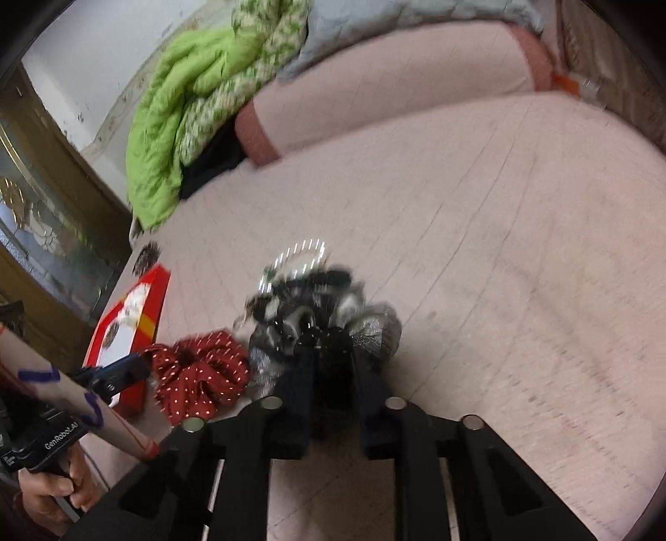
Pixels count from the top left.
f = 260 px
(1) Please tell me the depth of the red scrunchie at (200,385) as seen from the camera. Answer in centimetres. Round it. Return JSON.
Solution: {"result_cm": 15}
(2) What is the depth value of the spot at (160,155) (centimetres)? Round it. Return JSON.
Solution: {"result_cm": 55}
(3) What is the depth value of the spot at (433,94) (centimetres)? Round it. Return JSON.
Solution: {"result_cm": 37}
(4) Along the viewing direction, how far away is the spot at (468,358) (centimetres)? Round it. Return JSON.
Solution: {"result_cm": 13}
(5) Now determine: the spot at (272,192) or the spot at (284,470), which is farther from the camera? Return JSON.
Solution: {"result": "spot at (272,192)"}
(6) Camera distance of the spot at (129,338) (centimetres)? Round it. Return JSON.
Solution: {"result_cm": 33}
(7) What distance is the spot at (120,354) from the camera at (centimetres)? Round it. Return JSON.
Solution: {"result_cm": 32}
